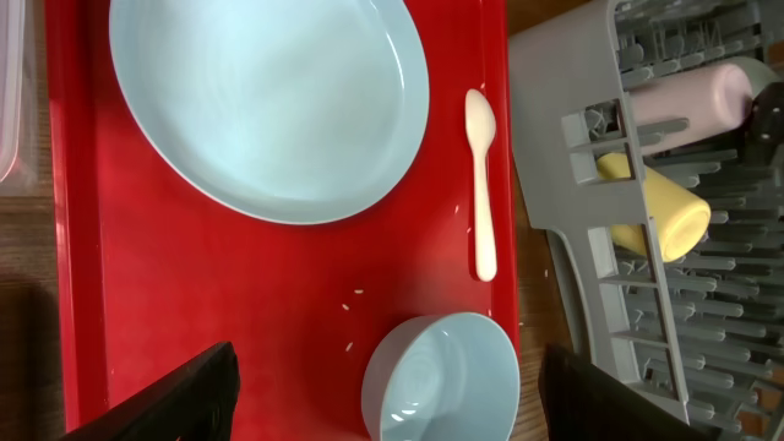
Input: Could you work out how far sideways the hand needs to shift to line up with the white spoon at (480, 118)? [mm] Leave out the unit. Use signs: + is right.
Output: 72
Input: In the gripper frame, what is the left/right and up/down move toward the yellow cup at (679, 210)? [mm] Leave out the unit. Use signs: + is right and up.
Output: (229, -58)
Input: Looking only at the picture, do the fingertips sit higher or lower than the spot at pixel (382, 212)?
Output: Lower.
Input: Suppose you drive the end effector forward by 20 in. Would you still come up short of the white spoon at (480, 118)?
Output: No.
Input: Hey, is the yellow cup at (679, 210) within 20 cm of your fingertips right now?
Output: No.
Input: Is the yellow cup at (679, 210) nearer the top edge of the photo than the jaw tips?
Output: Yes.
